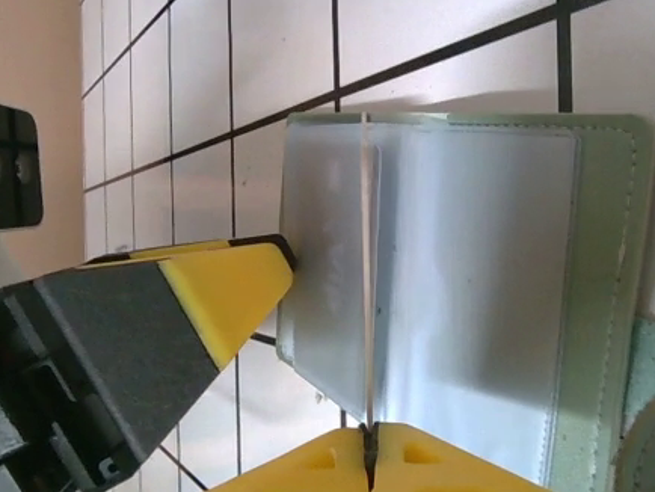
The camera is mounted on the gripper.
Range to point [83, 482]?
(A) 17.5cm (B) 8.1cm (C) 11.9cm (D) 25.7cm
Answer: A
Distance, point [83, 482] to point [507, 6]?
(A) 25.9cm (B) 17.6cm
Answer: B
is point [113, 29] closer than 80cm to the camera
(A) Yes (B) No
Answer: A
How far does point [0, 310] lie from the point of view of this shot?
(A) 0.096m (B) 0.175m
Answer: B
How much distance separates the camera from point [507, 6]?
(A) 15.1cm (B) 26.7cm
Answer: A
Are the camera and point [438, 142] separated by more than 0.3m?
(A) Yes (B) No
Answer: B
